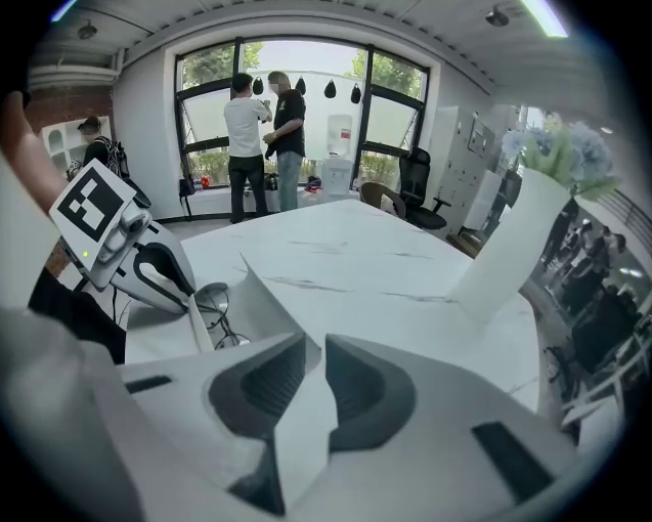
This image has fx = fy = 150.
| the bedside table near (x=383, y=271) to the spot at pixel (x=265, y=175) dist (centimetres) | Not visible. |
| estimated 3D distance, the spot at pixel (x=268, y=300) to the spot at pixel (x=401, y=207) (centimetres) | 160.8 |
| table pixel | (x=336, y=250) |
